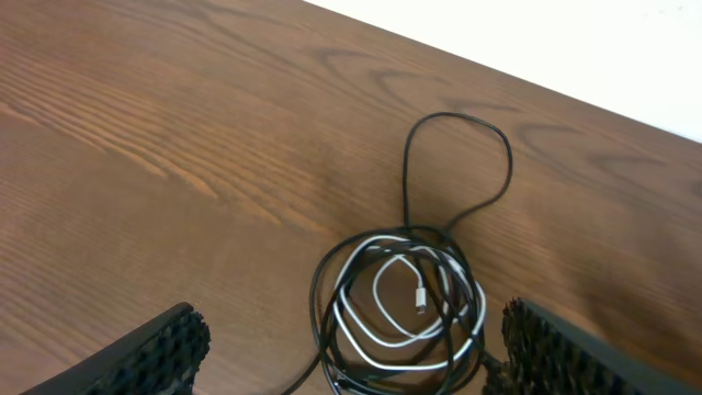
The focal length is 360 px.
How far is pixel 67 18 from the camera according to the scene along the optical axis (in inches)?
18.10

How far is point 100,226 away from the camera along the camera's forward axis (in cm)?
33.9

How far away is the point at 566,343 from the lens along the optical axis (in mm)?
71

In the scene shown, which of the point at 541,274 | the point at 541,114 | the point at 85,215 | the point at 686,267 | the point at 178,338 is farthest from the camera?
the point at 541,114

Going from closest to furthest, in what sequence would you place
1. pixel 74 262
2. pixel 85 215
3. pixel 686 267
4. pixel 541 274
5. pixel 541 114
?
pixel 74 262
pixel 85 215
pixel 541 274
pixel 686 267
pixel 541 114

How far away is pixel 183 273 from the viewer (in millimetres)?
329

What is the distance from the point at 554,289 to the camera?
36.9 cm

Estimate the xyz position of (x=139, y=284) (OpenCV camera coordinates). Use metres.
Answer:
(-0.193, 0.078, 0.320)

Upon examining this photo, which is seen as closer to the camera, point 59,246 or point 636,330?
point 59,246

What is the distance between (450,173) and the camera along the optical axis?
42.2 centimetres

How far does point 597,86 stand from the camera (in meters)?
0.490

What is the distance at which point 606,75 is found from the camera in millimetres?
474

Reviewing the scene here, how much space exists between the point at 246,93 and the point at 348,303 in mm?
281

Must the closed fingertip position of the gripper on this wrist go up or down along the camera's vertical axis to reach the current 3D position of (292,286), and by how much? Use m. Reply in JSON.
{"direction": "down", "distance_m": 0.050}

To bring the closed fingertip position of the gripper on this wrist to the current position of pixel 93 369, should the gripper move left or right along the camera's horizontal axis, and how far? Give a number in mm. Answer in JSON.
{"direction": "left", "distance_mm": 44}

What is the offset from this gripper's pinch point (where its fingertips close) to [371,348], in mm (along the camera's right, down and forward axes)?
(17, 101, 224)

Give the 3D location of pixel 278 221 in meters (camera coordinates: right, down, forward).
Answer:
(-0.077, 0.024, 0.365)

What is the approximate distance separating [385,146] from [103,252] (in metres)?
0.310

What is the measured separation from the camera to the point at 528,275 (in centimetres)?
37.2

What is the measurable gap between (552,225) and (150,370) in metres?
0.429

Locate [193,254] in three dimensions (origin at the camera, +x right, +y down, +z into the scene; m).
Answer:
(-0.153, 0.053, 0.338)

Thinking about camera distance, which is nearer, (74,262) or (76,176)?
(74,262)

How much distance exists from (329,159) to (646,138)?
448 millimetres

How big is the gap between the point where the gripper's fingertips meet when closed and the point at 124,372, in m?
0.051

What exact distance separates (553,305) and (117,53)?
585 mm

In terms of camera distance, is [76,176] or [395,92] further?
[395,92]

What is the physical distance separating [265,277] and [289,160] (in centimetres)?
13.4
